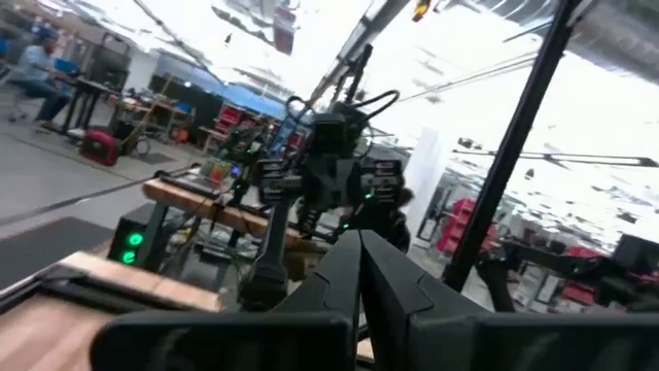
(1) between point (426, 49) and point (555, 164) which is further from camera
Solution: Depth comparison of point (426, 49) and point (555, 164): the farther is point (555, 164).
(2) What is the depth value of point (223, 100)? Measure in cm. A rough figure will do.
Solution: Point (223, 100) sits 544 centimetres from the camera.
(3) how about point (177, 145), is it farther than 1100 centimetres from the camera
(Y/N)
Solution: N
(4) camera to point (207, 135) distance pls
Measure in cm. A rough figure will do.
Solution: Looking through the camera, point (207, 135) is about 549 centimetres away.
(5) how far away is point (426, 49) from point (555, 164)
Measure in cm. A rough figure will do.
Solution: The distance separating point (555, 164) and point (426, 49) is roughly 248 centimetres.
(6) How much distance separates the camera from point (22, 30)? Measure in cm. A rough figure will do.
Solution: Along the camera's viewing axis, point (22, 30) is 468 centimetres out.
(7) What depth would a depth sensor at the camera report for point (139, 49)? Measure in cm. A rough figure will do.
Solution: The estimated depth of point (139, 49) from the camera is 523 centimetres.
